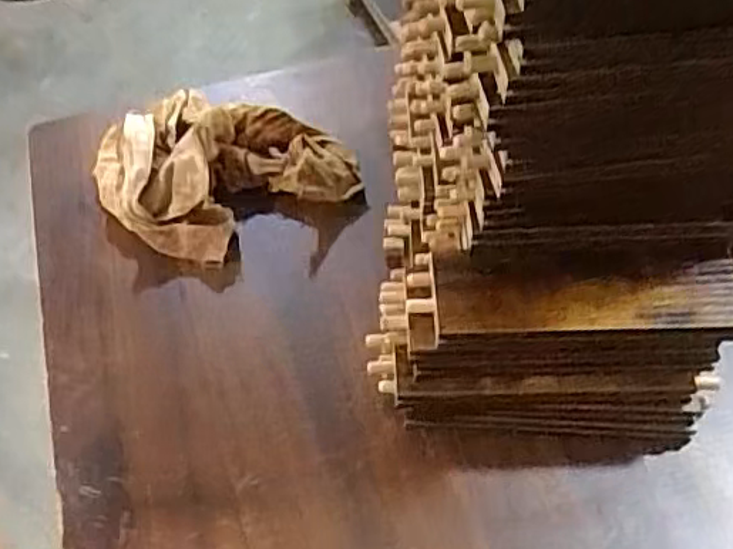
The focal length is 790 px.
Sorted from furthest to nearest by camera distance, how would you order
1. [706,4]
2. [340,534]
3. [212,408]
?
[212,408] → [340,534] → [706,4]

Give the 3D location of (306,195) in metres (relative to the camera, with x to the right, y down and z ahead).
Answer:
(-0.049, -0.061, 0.632)

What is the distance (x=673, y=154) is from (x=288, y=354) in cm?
27.5

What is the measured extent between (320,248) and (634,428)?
0.857 feet

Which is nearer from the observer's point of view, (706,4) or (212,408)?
(706,4)

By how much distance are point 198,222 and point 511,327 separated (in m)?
0.27

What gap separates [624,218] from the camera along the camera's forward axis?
47.0 cm

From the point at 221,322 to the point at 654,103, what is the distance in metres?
0.32

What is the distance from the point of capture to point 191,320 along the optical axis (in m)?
0.57

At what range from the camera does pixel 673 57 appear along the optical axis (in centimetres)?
39.7

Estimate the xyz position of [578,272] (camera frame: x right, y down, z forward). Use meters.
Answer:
(0.122, 0.000, 0.469)

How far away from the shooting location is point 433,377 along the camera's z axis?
18.73 inches

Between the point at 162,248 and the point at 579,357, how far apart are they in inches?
12.83

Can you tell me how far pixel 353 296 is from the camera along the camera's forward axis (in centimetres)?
57.9

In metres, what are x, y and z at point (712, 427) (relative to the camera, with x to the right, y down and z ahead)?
(0.214, 0.096, 0.501)

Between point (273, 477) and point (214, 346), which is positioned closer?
point (273, 477)

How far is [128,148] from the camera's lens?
63.6 centimetres

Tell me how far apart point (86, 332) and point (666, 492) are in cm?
40.3

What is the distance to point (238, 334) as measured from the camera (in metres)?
0.56

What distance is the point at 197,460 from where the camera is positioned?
1.614 feet

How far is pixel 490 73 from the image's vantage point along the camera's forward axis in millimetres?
419

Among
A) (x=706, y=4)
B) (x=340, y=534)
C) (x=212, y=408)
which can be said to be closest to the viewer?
(x=706, y=4)

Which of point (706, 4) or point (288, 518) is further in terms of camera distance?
point (288, 518)
